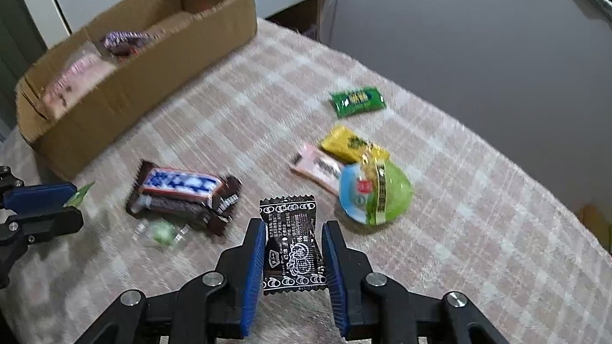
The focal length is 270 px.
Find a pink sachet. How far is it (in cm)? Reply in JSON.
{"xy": [317, 167], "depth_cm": 18.1}
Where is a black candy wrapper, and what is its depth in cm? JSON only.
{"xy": [293, 246], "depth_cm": 11.2}
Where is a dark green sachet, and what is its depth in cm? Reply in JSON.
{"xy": [357, 101], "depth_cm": 21.3}
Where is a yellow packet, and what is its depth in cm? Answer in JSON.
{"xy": [350, 144], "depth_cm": 18.6}
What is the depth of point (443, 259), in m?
0.146
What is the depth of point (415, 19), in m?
0.531
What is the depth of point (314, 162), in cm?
18.3
